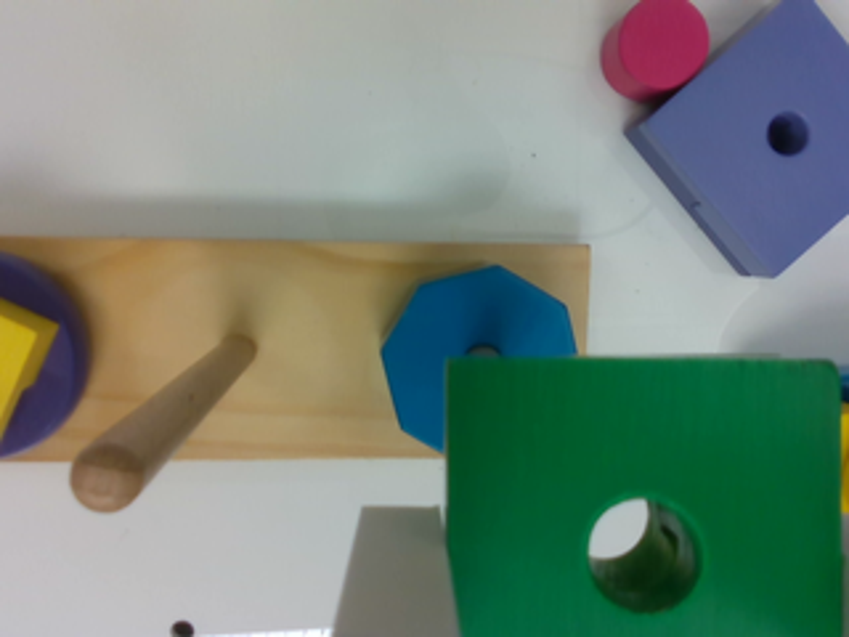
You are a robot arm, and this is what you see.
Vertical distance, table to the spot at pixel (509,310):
1.8 inches
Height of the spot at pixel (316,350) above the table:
0.6 inches
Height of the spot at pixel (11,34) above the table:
0.0 inches
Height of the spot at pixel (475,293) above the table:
1.8 inches
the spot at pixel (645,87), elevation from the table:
0.8 inches
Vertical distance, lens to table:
13.0 inches
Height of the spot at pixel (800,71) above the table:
1.1 inches
